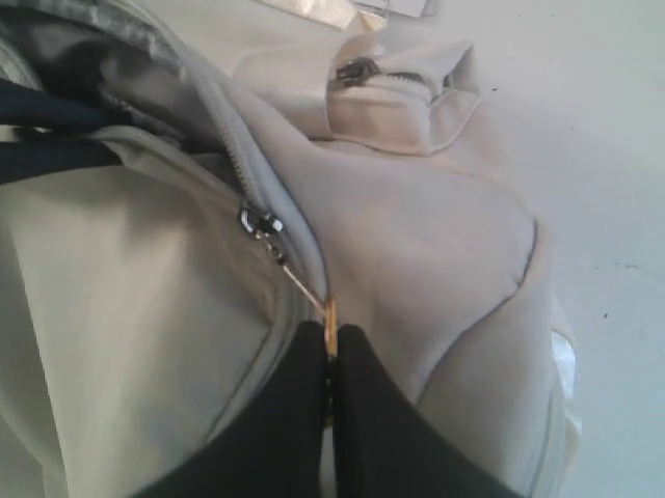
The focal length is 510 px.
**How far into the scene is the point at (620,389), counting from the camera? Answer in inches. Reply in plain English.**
The range from the camera to the point at (620,389) is 10.6 in.

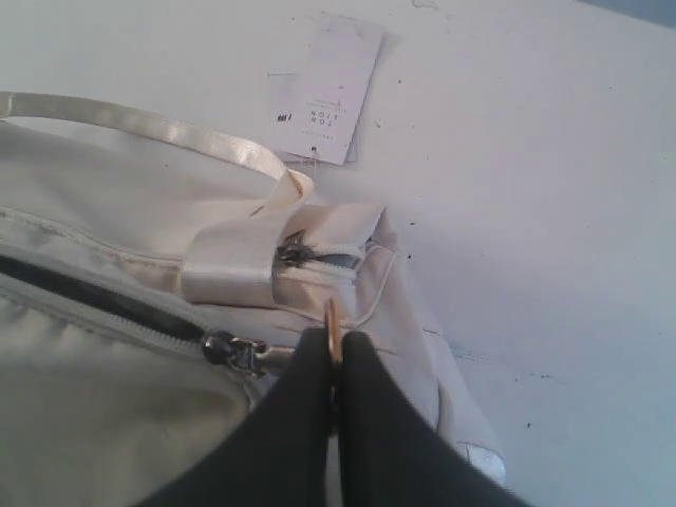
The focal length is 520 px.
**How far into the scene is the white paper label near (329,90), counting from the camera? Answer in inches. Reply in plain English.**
The range from the camera to the white paper label near (329,90) is 14.8 in.

